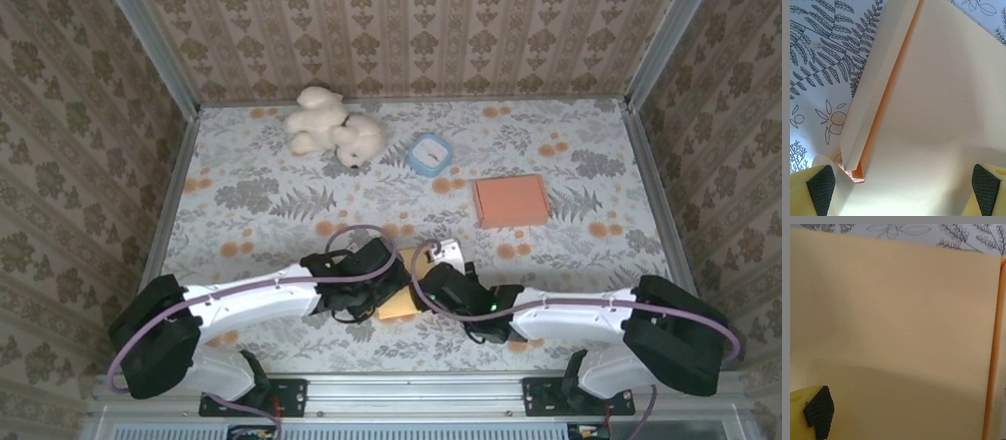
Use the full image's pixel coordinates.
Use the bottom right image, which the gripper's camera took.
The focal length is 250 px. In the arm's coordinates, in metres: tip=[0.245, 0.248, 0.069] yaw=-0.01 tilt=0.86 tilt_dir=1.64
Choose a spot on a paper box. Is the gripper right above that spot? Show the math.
Paper box: pixel (878, 314)
Spot straight below the gripper: (931, 398)
Offset right in the image ≈ -0.025 m
Offset up in the image ≈ 0.040 m
Image right, in the arm's axes = (cos(yaw), sin(yaw)) = (cos(-0.01), sin(-0.01)) = (1.000, -0.010)
Image up, in the arm's axes = (-sin(yaw), cos(yaw)) = (0.010, 1.000)
Move = offset right × image right + offset up × image up = -0.025 × (1.000, -0.010) + 0.040 × (0.010, 1.000) = (-0.025, 0.040) m
Target = tip + move = (0.245, 0.248) + (-0.025, 0.040) = (0.220, 0.288) m
Distance to move = √((-0.025)² + 0.040²) = 0.047 m
Lined up (within 0.02 m)? 0.047 ≥ 0.02, so no
